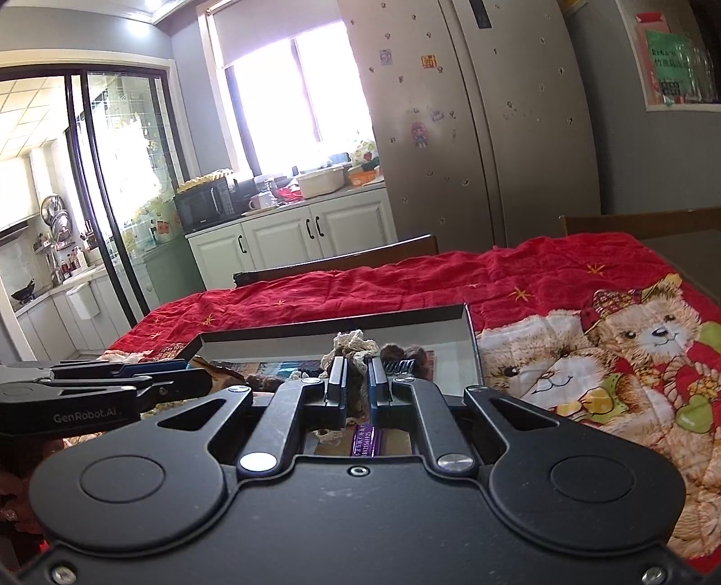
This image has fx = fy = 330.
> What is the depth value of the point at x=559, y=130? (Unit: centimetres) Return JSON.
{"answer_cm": 105.5}
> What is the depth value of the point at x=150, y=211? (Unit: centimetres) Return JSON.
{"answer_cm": 186.9}
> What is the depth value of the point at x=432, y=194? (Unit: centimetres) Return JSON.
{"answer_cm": 126.9}
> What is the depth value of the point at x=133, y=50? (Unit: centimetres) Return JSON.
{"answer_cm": 146.6}
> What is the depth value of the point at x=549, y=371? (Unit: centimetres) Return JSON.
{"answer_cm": 23.9}
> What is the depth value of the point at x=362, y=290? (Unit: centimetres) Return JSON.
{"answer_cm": 49.3}
